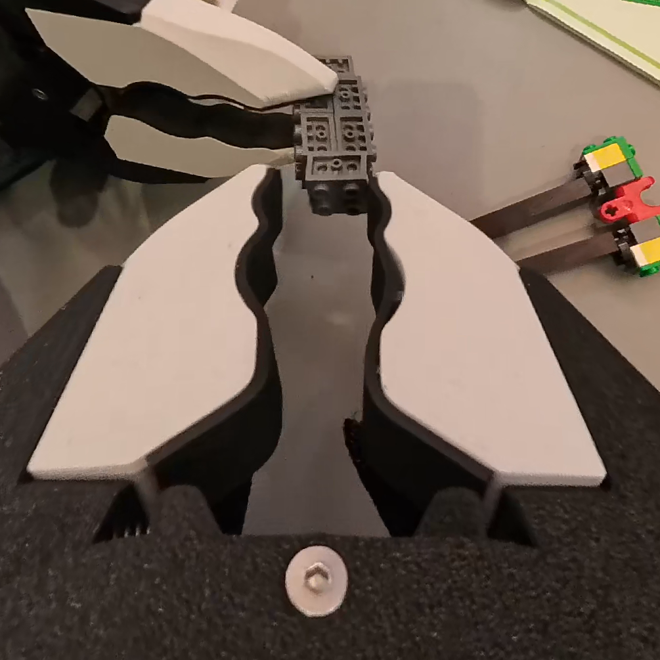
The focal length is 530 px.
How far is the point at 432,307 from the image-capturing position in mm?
87

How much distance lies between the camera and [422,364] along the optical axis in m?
0.079

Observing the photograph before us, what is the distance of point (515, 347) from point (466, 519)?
28 millimetres

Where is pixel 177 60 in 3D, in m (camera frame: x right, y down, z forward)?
(-0.043, -0.076, 0.135)

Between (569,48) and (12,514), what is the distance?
25.8cm

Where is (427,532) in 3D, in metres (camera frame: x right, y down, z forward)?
(0.010, 0.020, 0.063)

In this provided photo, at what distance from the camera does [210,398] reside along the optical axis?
7.4cm

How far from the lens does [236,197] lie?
110 mm

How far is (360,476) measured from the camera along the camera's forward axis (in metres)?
0.242

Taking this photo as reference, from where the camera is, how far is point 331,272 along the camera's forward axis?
0.247 m

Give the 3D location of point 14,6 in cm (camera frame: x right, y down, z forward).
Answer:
(-9.4, -9.5, 13.8)

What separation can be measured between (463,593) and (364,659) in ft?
0.035

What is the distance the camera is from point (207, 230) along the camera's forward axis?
10.1 centimetres

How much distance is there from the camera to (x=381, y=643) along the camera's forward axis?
0.053 metres

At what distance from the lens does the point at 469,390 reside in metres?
0.076
